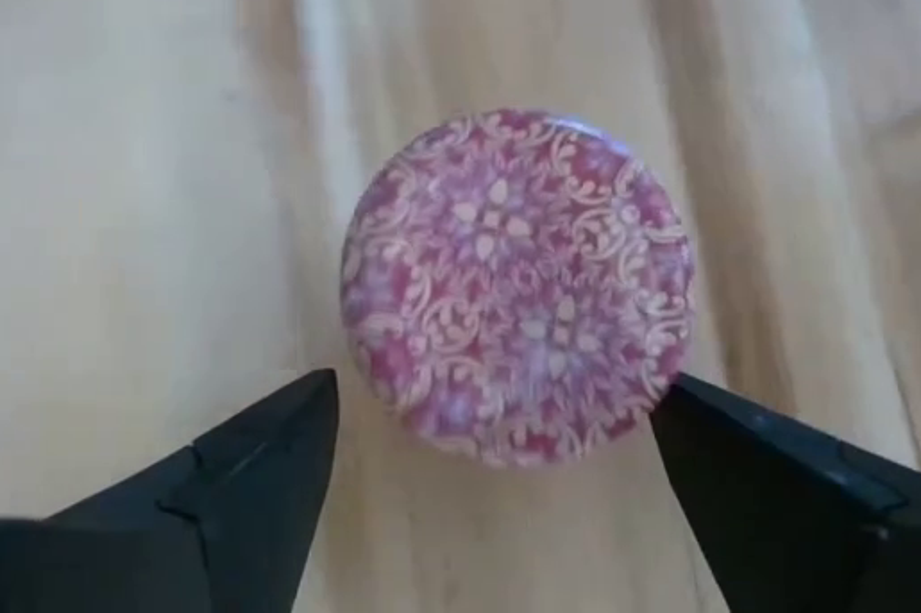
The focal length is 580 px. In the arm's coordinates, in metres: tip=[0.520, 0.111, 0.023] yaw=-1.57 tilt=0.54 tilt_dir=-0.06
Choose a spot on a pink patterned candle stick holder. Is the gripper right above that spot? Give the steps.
Pink patterned candle stick holder: at (515, 286)
Where the gripper would land: (509, 392)
Gap right in the picture ≈ -0.002 m
Gap up in the picture ≈ 0.016 m
Picture right, in the arm's axes = (cos(yaw), sin(yaw)) = (cos(-1.57), sin(-1.57)) = (0.001, -1.000)
Picture up, in the arm's axes = (-sin(yaw), cos(yaw)) = (1.000, 0.001)
Move = gap right × picture right + gap up × picture up = -0.002 × (0.001, -1.000) + 0.016 × (1.000, 0.001) = (0.016, 0.002) m
Goal = tip + move = (0.520, 0.111) + (0.016, 0.002) = (0.536, 0.113) m
Length of the move = √(0.016² + 0.002²) = 0.016 m
Lined up (within 0.02 m)? 0.016 < 0.02, so yes
